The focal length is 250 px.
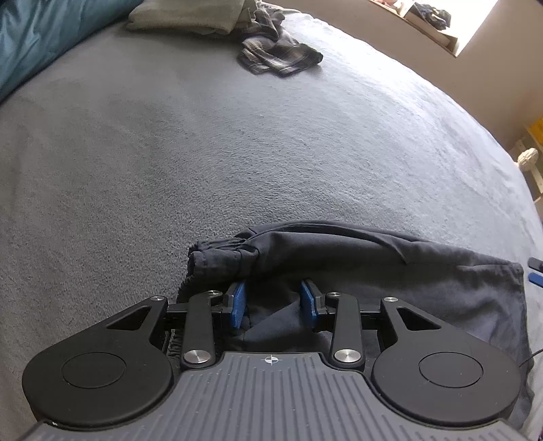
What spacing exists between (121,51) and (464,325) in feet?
1.690

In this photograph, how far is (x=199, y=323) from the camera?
0.257 feet

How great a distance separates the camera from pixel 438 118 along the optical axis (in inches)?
16.74

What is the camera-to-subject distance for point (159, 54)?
248 millimetres

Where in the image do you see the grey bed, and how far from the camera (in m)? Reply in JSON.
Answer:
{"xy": [238, 152], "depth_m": 0.202}

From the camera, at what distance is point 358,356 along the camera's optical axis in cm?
6.2

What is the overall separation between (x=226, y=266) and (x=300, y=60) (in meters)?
0.329

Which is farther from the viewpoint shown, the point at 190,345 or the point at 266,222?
the point at 266,222

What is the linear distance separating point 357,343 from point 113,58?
384 mm

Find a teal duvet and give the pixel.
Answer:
(41, 37)

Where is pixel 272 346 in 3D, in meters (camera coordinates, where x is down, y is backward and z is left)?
(0.062, -0.125, 0.001)

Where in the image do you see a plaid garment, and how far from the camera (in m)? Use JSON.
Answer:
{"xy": [279, 56], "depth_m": 0.303}

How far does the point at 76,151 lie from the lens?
0.157 metres

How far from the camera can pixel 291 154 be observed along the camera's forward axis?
0.719ft

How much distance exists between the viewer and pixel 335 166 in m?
0.230

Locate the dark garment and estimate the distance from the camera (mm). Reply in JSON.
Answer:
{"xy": [390, 272], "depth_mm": 172}

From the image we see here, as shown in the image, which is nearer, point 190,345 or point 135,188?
point 190,345

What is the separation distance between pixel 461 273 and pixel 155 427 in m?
0.252

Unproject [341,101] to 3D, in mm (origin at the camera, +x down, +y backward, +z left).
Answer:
(-169, -299, -89)

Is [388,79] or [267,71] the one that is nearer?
[267,71]

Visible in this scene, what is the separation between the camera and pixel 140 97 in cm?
20.1
